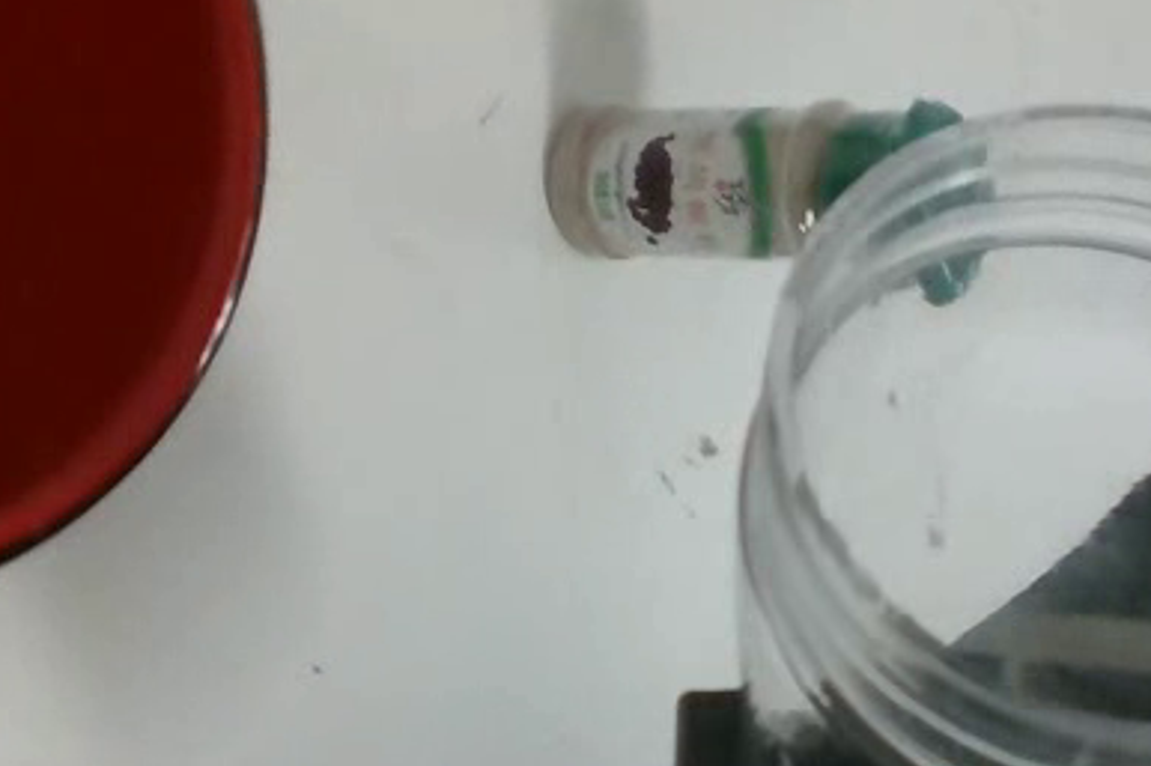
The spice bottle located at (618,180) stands 8.8 cm high.
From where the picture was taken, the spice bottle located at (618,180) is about 43.0 cm away.
